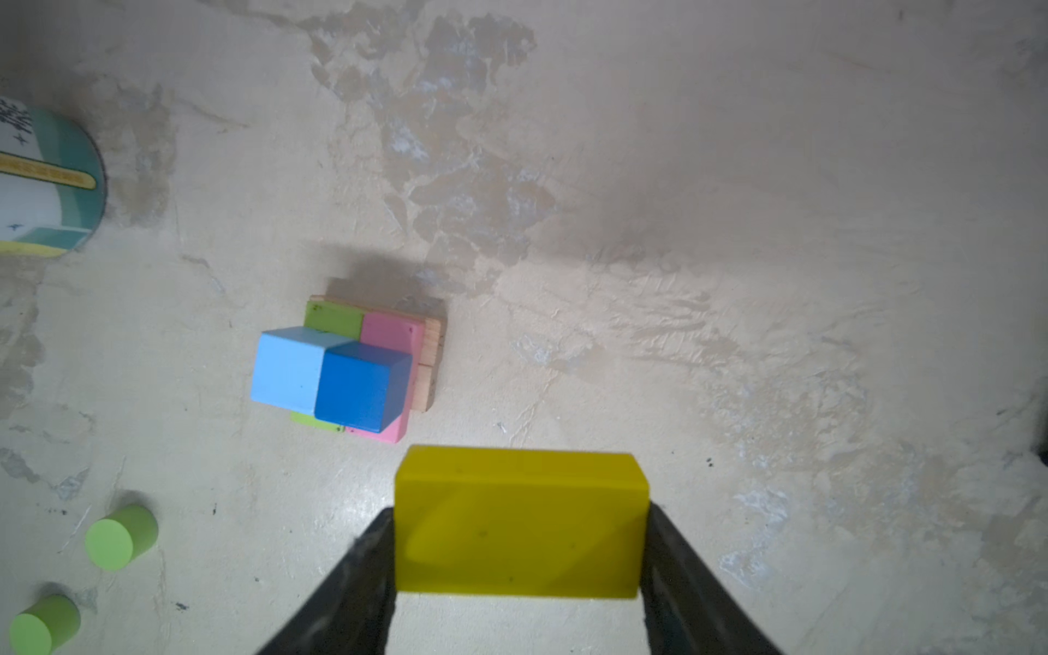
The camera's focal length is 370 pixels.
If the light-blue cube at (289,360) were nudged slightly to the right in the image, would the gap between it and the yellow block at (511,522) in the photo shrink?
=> Yes.
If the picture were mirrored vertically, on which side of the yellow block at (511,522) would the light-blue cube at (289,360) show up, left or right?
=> Left.
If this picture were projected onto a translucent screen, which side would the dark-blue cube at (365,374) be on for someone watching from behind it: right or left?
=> Right.
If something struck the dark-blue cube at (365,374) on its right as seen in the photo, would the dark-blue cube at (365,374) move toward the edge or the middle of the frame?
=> The edge.
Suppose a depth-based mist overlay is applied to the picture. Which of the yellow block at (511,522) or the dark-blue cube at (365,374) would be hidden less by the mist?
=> The yellow block.
